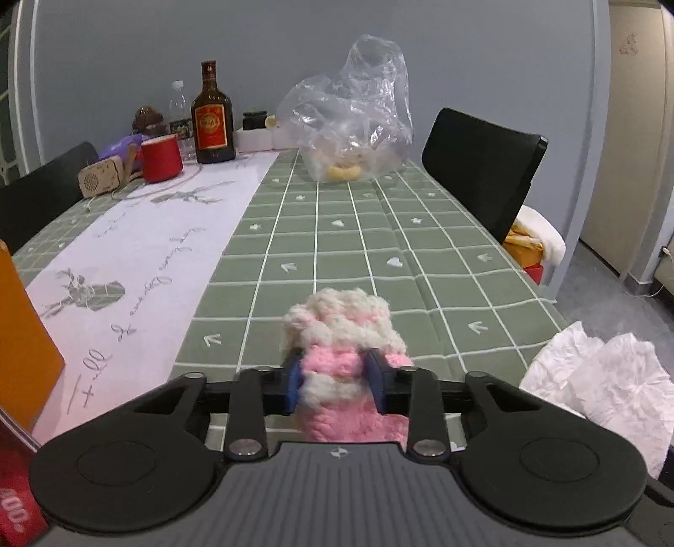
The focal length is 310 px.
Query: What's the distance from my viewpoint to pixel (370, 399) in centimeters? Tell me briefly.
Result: Looks like 12.7 centimetres.
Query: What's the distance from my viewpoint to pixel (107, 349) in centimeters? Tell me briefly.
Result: Looks like 18.9 centimetres.
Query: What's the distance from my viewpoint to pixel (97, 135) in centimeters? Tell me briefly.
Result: Looks like 67.6 centimetres.
